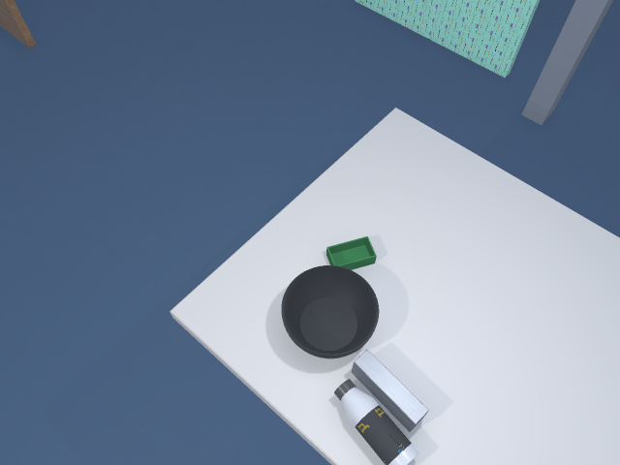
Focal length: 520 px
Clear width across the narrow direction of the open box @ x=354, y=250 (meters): 0.036
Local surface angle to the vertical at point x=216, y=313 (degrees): 90
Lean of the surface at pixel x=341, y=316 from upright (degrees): 90
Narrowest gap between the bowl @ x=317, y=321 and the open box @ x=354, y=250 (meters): 0.023
